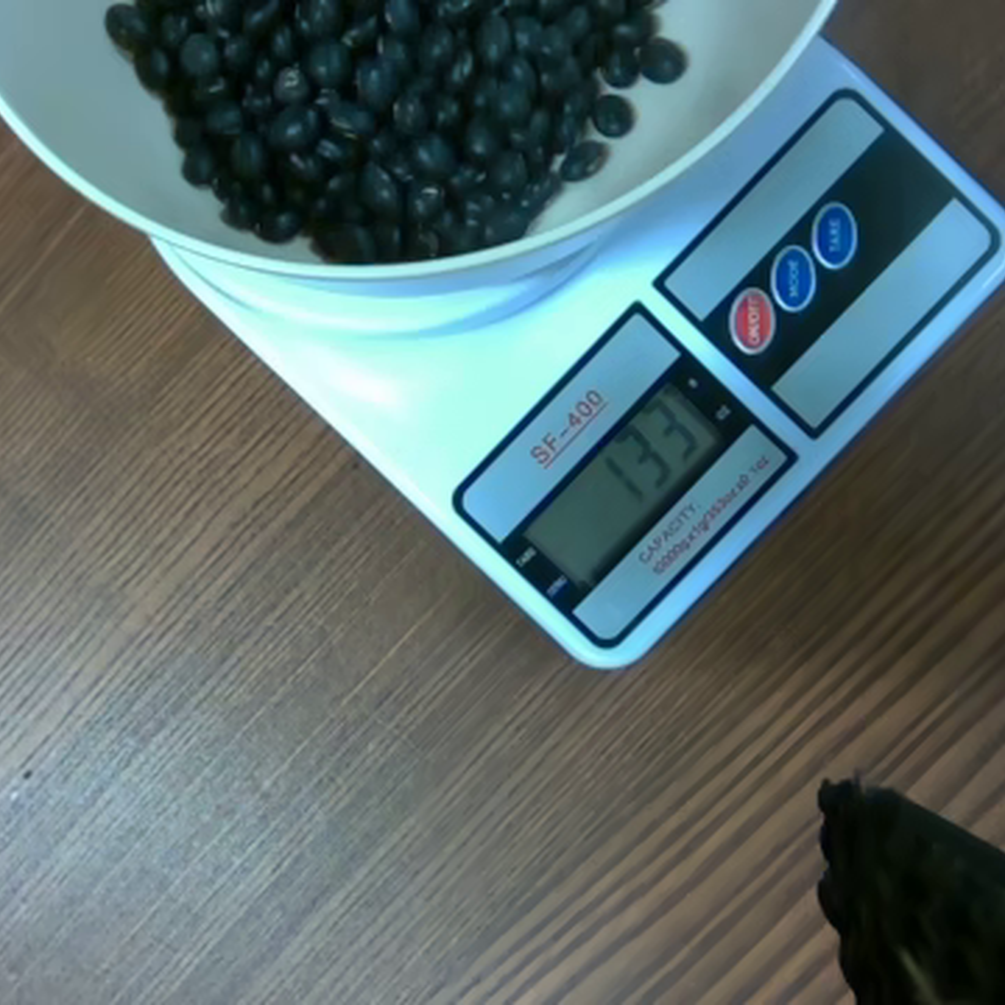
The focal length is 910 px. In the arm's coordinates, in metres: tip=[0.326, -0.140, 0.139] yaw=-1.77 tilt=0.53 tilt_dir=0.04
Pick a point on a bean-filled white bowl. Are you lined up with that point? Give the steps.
Bean-filled white bowl: pixel (68, 96)
Going straight down, the gripper lands at: (492, 665)
Offset right in the picture: about -0.081 m
Offset up in the picture: about 0.119 m
Picture right, in the arm's axes = (cos(yaw), sin(yaw)) = (cos(-1.77), sin(-1.77)) = (-0.198, -0.980)
Picture up, in the arm's axes = (-sin(yaw), cos(yaw)) = (0.980, -0.198)
Move = offset right * picture right + offset up * picture up = -0.081 * (-0.198, -0.980) + 0.119 * (0.980, -0.198) = (0.133, 0.056) m
New position = tip + move = (0.326, -0.140) + (0.133, 0.056) = (0.459, -0.084) m
Distance to move = sqrt(0.133^2 + 0.056^2) = 0.144 m
Lined up (within 0.02 m)? 0.144 >= 0.02, so no
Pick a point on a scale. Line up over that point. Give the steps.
Scale: pixel (601, 428)
Going straight down, the gripper lands at: (492, 665)
Offset right in the picture: about 0.028 m
Offset up in the picture: about 0.061 m
Picture right, in the arm's axes = (cos(yaw), sin(yaw)) = (cos(-1.77), sin(-1.77)) = (-0.198, -0.980)
Picture up, in the arm's axes = (-sin(yaw), cos(yaw)) = (0.980, -0.198)
Move = offset right * picture right + offset up * picture up = 0.028 * (-0.198, -0.980) + 0.061 * (0.980, -0.198) = (0.054, -0.040) m
New position = tip + move = (0.326, -0.140) + (0.054, -0.040) = (0.380, -0.180) m
Distance to move = sqrt(0.054^2 + (-0.040)^2) = 0.067 m
Lined up before moving (within 0.02 m)? 0.067 >= 0.02, so no
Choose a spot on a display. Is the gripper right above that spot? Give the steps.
Display: pixel (637, 473)
Going straight down, the gripper lands at: (492, 665)
Offset right in the picture: about 0.036 m
Offset up in the picture: about 0.050 m
Picture right, in the arm's axes = (cos(yaw), sin(yaw)) = (cos(-1.77), sin(-1.77)) = (-0.198, -0.980)
Picture up, in the arm's axes = (-sin(yaw), cos(yaw)) = (0.980, -0.198)
Move = offset right * picture right + offset up * picture up = 0.036 * (-0.198, -0.980) + 0.050 * (0.980, -0.198) = (0.042, -0.045) m
New position = tip + move = (0.326, -0.140) + (0.042, -0.045) = (0.368, -0.185) m
Distance to move = sqrt(0.042^2 + (-0.045)^2) = 0.062 m
Lined up (within 0.02 m)? 0.062 >= 0.02, so no
